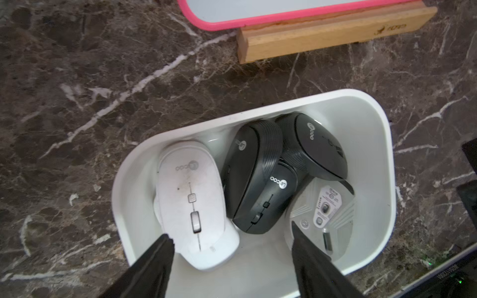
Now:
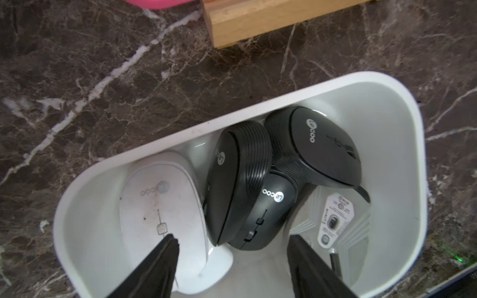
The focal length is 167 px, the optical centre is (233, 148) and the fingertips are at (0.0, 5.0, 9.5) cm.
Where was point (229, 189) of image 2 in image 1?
[248, 171]
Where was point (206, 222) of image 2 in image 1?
[225, 198]
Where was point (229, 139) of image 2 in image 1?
[249, 130]
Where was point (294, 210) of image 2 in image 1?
[294, 197]
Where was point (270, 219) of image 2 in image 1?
[275, 204]
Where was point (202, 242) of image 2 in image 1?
[221, 214]
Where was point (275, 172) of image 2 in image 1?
[281, 162]
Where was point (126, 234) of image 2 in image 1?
[161, 200]
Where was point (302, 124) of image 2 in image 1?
[304, 125]
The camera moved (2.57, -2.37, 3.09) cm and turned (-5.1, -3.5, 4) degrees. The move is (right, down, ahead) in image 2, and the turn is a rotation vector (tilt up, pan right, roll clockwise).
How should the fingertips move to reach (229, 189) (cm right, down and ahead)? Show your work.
Match in image 1: (248, 171)
Lens distortion: small
Without the rotation = (248, 171) rotated by (5.1, 3.5, -4) degrees = (259, 155)
Shift in y = 155 - 189 = -34 px
Pixels from centre = 155 - 148 = 7 px
Depth = (focal length * move down - pixels from centre * move ahead) / shift = (167 * (-2.37) - 7 * 3.09) / (-34) = (-395.79 - 21.63) / (-34) = -417.42 / (-34) = 12.3 cm
Right of the camera = (x - centre x) * depth / focal length = (229 - 233) * 12.3 / 167 = -0.3 cm
Down from the camera = (y - centre y) * depth / focal length = (189 - 148) * 12.3 / 167 = 3.0 cm
From the fingertips = (right, down, depth) - fingertips = (-0.3, 3.0, 12.3) - (0.0, 5.0, 9.5) = (-0.3, -2.0, 2.8) cm
Would closing now pinch that exact spot? no
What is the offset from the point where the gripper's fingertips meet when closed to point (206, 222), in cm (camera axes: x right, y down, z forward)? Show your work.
Match in image 1: (225, 198)
Lens distortion: small
Without the rotation = (225, 198) rotated by (5.1, 3.5, -4) degrees = (238, 182)
Shift in y = 182 - 222 = -40 px
Pixels from centre = 182 - 148 = 34 px
Depth = (focal length * move down - pixels from centre * move ahead) / shift = (167 * (-2.37) - 34 * 3.09) / (-40) = (-395.79 - 105.06) / (-40) = -500.85 / (-40) = 12.5 cm
Right of the camera: about -2.0 cm
Down from the camera: about 5.2 cm
From the fingertips = (right, down, depth) - fingertips = (-2.0, 5.2, 12.5) - (0.0, 5.0, 9.5) = (-2.0, 0.2, 3.0) cm
Would closing now pinch that exact spot? no
